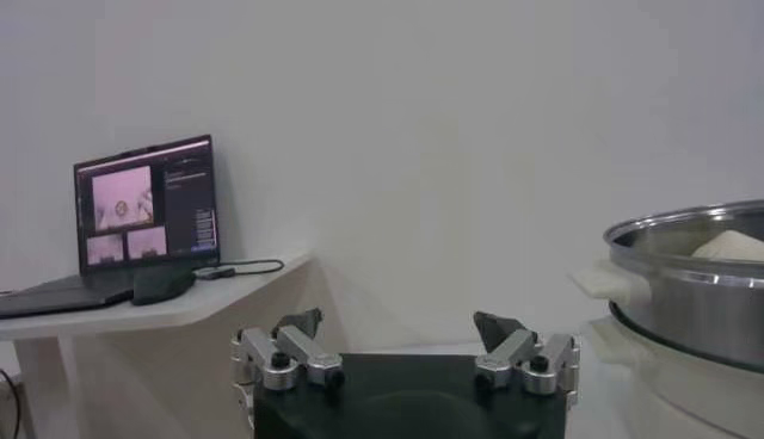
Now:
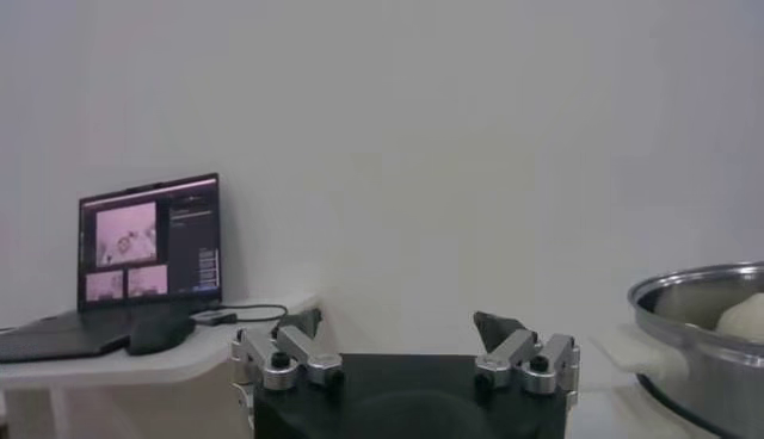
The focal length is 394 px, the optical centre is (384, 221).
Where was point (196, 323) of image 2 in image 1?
[196, 278]
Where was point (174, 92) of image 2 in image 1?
[163, 54]
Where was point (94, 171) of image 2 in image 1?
[87, 136]
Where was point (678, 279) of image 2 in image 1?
[653, 222]
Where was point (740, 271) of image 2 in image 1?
[710, 213]
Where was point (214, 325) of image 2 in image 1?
[213, 279]
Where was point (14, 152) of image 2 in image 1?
[4, 118]
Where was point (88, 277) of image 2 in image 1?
[88, 241]
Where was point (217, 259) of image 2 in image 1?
[214, 220]
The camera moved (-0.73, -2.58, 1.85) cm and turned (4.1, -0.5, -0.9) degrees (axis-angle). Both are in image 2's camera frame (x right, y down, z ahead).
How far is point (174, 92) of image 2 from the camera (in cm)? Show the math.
In image 1: (163, 54)
Lens distortion: small
Without the rotation = (163, 54) rotated by (-4.1, 0.5, 0.9) degrees = (176, 84)
Disparity in y = 84 − 92 = -8 px, too small to triangulate
Depth ≈ 82.6 cm
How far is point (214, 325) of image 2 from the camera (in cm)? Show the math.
In image 1: (213, 279)
Lens distortion: small
Without the rotation = (213, 279) rotated by (-4.1, 0.5, 0.9) degrees = (214, 305)
Disparity in y = 305 − 325 = -20 px
Pixels from centre = 305 − 221 = 84 px
Depth = (focal length × move down − pixels from centre × move ahead) / disparity = (394 × (-2.58) − 84 × 1.85) / (-20) = (-1016.52 − 155.4) / (-20) = -1171.92 / (-20) = 58.6 cm
